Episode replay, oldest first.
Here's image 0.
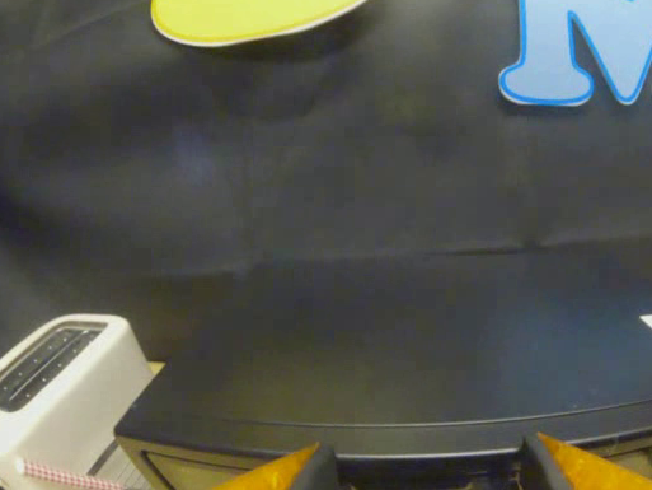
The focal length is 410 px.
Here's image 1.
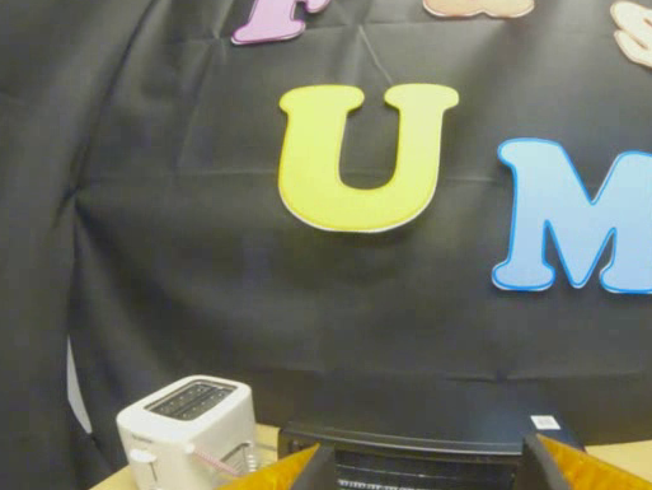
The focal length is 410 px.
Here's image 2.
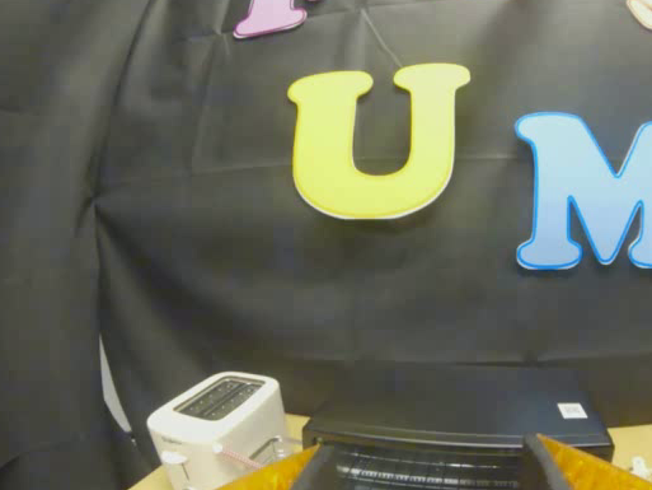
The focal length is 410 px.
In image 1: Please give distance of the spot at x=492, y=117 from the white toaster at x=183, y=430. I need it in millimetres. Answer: 756 mm or so.
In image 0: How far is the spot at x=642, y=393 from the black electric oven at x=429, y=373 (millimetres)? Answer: Somewhere around 106 mm.
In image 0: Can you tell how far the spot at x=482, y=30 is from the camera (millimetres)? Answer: The camera is 353 mm from the spot at x=482, y=30.
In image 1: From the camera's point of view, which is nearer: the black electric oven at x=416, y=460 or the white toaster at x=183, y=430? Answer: The black electric oven, it seems.
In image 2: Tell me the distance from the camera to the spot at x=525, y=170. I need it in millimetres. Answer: 615 mm or so.
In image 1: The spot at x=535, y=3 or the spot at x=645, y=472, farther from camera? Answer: The farther one is the spot at x=535, y=3.
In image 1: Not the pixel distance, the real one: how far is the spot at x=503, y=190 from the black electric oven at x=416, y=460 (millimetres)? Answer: 525 mm or so.
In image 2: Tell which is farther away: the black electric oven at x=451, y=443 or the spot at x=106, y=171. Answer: The spot at x=106, y=171 lies farther out.
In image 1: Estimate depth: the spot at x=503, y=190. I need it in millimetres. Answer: That's 660 mm.
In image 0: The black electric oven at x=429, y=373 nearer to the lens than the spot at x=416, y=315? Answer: Yes.
